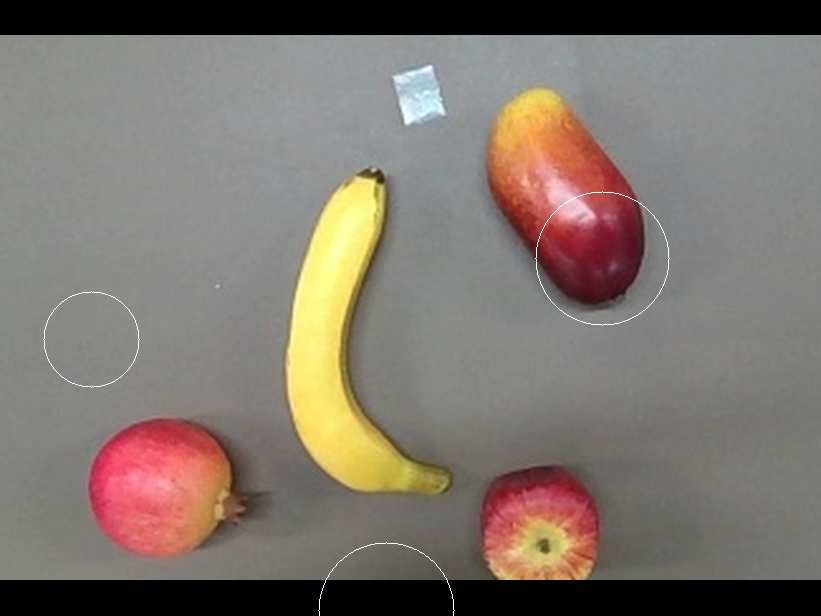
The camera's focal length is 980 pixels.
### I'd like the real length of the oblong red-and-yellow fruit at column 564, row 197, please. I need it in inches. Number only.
4.5

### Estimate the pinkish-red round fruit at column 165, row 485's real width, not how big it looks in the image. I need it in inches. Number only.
3.1

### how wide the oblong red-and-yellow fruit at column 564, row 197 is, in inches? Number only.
2.5

